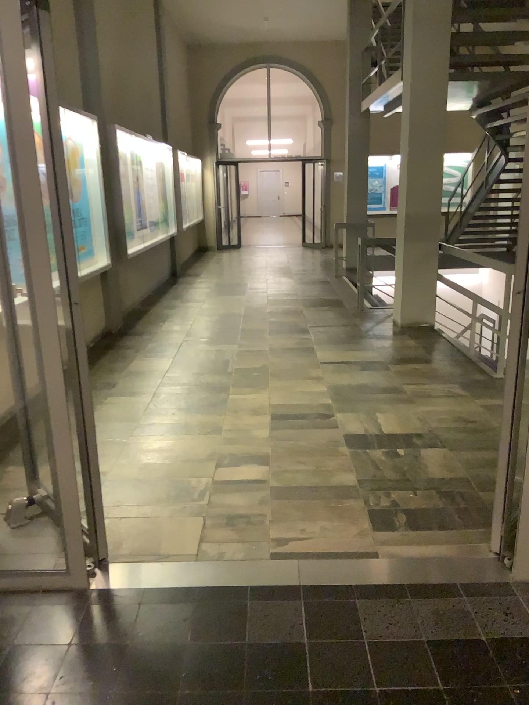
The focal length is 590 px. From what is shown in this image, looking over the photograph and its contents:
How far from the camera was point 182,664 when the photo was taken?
6.21 ft

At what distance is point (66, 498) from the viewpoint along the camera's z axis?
7.02 feet

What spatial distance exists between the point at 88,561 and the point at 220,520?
0.62 meters

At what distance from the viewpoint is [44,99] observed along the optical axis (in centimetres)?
194

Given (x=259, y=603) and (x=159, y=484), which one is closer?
(x=259, y=603)

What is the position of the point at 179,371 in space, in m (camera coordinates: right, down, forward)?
(-0.71, 0.23, 4.91)

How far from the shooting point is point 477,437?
11.5 feet

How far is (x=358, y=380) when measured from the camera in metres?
4.63

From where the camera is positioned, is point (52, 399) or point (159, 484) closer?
point (52, 399)

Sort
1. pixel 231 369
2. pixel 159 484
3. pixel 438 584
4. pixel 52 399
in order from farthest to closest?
pixel 231 369, pixel 159 484, pixel 438 584, pixel 52 399

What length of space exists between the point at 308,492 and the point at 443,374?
2.22m

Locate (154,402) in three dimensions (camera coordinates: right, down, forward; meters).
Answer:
(-0.79, 0.42, 4.25)

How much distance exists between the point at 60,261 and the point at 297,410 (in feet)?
7.53

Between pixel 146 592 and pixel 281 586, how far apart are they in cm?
51

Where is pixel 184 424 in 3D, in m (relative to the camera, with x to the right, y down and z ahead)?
(-0.52, 0.52, 3.84)

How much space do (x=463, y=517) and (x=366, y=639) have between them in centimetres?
90

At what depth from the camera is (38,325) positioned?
206 centimetres

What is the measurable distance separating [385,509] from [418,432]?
3.19ft

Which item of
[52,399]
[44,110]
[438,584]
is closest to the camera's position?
[44,110]

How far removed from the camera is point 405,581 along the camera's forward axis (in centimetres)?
226

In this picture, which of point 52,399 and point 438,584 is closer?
point 52,399

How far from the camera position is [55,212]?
2033 millimetres

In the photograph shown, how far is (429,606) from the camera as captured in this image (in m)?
2.12
